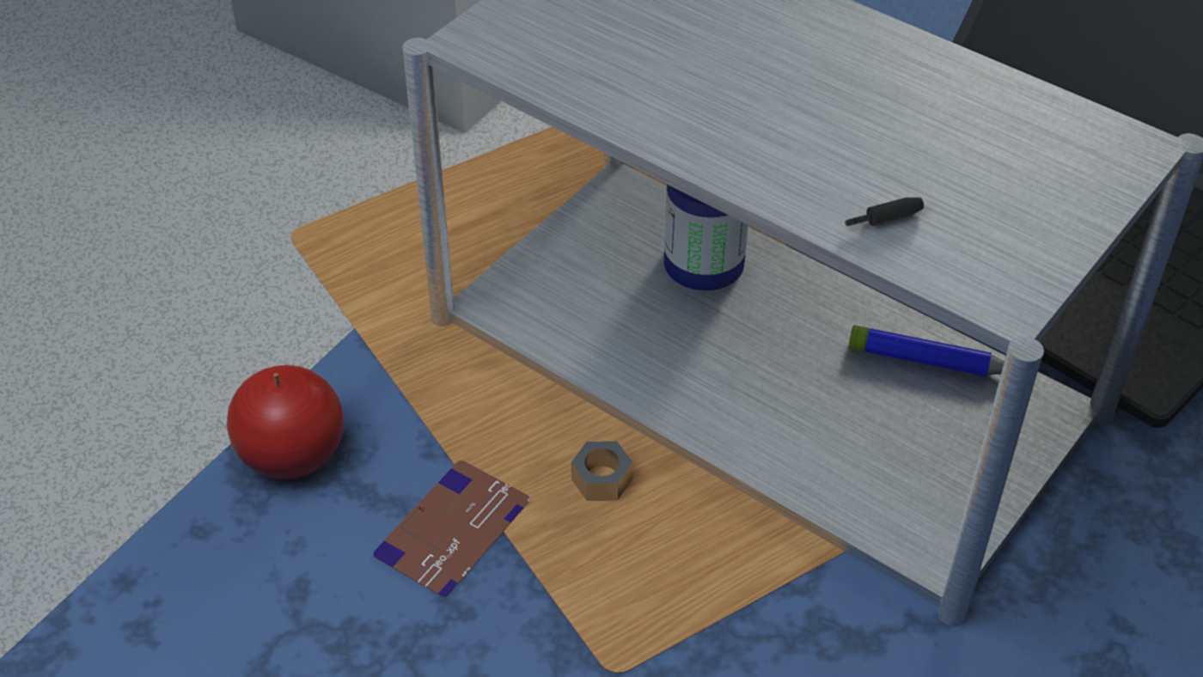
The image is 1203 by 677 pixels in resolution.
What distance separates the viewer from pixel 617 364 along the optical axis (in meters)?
1.055

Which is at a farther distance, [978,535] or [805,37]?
[805,37]

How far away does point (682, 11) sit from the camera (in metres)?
0.959

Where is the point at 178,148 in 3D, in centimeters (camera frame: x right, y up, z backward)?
(-59.8, 26.9, -234.8)

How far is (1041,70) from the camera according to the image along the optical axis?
48.35 inches

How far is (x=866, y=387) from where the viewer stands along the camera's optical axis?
3.419 feet

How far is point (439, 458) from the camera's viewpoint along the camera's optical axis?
39.96 inches

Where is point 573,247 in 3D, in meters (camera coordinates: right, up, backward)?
(-0.019, 0.062, -1.129)

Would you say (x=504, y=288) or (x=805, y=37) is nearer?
(x=805, y=37)

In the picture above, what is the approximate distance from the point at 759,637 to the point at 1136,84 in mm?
526

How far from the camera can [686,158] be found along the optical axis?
0.870 meters

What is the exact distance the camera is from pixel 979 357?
40.91 inches

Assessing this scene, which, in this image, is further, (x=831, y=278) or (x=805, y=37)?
(x=831, y=278)

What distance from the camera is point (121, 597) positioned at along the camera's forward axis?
94.4 cm

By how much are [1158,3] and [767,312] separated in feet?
1.219

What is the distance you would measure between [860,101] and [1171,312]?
1.034ft

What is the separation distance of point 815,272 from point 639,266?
118 mm
